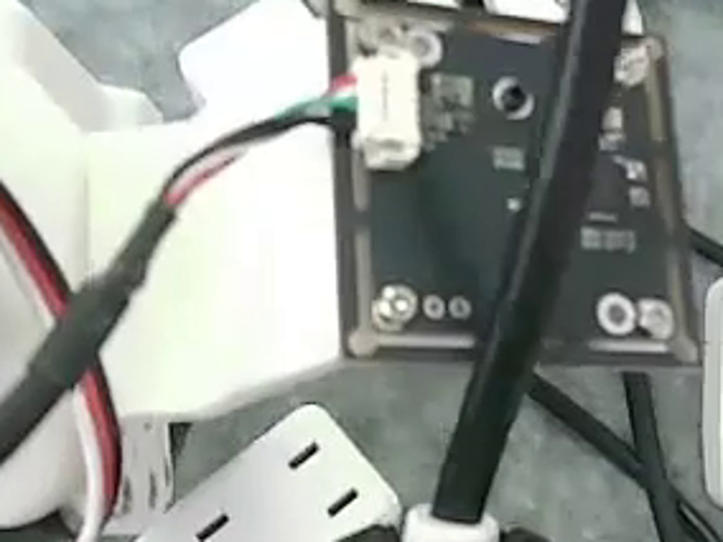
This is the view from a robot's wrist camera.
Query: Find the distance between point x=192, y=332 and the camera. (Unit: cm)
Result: 13.6
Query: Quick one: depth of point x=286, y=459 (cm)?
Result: 22.6
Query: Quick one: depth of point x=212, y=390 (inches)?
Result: 5.2
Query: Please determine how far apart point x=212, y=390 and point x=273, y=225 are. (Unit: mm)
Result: 21
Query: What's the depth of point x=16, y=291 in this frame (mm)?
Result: 142
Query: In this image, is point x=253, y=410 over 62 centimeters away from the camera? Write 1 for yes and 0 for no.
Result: 0
